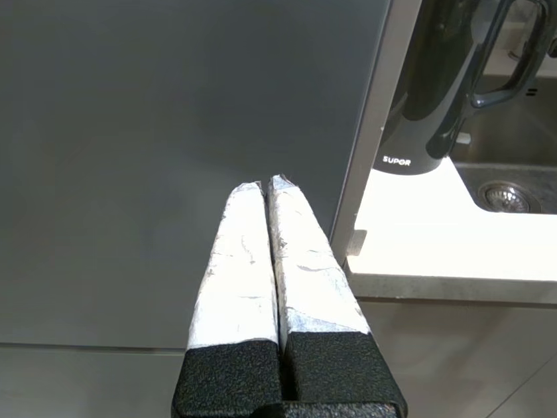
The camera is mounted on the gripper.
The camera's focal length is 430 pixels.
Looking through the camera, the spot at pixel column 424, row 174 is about 57.9 cm away.
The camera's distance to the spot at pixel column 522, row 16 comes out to 48.5 cm.
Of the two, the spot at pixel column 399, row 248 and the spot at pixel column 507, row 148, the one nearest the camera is the spot at pixel column 399, row 248.
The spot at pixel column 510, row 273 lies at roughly 47.7 cm from the camera.
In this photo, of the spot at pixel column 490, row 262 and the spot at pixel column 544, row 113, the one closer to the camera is the spot at pixel column 490, row 262.
